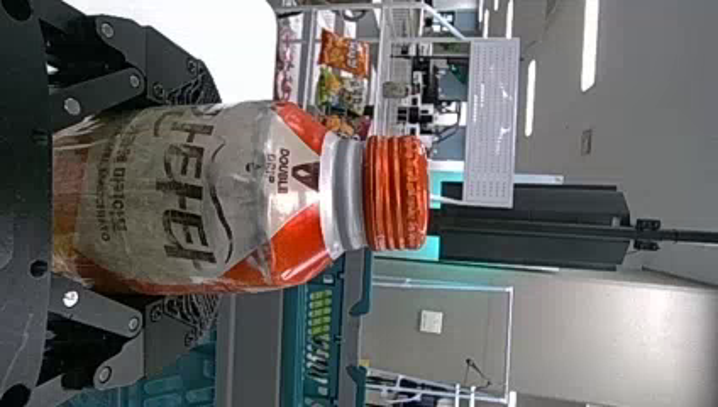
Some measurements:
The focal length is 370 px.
**Question:** Which is closer: point (646, 224), point (678, 128)?
Options: point (678, 128) | point (646, 224)
**Answer:** point (646, 224)

**Question:** what is distance between point (434, 285) and point (436, 109)
Options: 109.1ft | 25.3ft | 52.5ft
**Answer:** 25.3ft

**Question:** Tell me the distance between point (646, 224) and point (678, 128).
Options: 9.4ft | 5.9ft
**Answer:** 5.9ft

**Question:** Compute the norm of the vector from point (449, 136) to point (693, 165).
Options: 21.9ft | 15.3ft | 44.9ft | 31.4ft
**Answer:** 21.9ft

**Question:** nearer the camera? point (449, 136) or point (693, 165)
Options: point (693, 165) | point (449, 136)
**Answer:** point (693, 165)

**Question:** Please identify which of point (632, 183) and point (434, 285) is nearest the camera.
Options: point (434, 285) | point (632, 183)
**Answer:** point (434, 285)

**Question:** Tell me the distance from the viewpoint to point (436, 109).
Options: 29.6ft | 59.2ft | 236.9ft | 118.5ft
**Answer:** 29.6ft

